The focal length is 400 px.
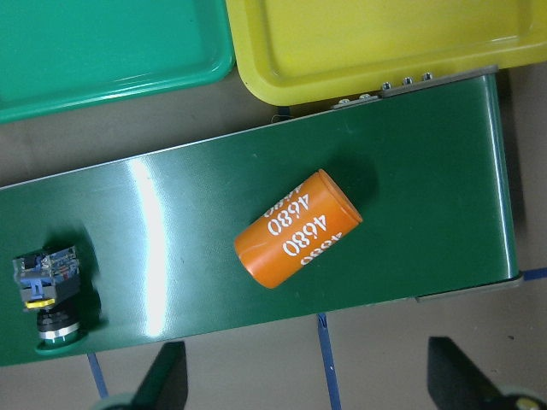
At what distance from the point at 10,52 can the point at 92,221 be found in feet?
0.596

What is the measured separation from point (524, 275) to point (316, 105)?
24.9 cm

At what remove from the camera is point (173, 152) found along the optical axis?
0.296m

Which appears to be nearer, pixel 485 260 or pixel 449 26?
pixel 485 260

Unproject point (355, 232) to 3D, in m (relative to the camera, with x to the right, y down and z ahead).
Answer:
(0.060, 0.021, 0.298)

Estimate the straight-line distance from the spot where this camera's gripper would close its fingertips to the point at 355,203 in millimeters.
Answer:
153

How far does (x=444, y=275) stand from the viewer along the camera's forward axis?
0.299 meters

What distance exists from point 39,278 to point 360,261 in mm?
239

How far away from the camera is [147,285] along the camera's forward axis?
0.320 metres

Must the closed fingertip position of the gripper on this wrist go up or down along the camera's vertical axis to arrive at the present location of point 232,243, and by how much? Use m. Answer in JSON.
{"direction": "up", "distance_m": 0.028}

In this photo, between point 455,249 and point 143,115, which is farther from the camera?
point 143,115

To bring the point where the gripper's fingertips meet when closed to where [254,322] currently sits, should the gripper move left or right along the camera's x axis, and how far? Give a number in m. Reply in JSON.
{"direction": "left", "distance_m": 0.029}

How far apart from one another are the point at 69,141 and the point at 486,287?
37.8cm

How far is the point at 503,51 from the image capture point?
0.302m

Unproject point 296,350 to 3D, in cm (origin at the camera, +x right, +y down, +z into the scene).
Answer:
(2.1, 14.7, 40.1)

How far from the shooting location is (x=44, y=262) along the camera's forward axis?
0.293 m

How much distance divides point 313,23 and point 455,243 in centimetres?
21.0

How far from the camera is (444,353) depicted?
131 mm

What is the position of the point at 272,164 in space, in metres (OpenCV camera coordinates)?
(-0.002, -0.030, 0.292)

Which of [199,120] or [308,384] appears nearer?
[199,120]

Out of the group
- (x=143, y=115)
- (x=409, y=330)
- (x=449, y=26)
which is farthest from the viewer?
(x=409, y=330)

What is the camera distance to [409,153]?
0.929 feet

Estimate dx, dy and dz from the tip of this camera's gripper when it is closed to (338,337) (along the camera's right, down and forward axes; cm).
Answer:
(5.0, 7.4, 23.5)

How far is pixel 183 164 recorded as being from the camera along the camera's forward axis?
0.974 ft

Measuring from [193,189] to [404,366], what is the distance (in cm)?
27.6

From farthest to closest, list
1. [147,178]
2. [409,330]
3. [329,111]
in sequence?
[409,330] → [147,178] → [329,111]

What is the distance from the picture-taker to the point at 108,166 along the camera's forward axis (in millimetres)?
301
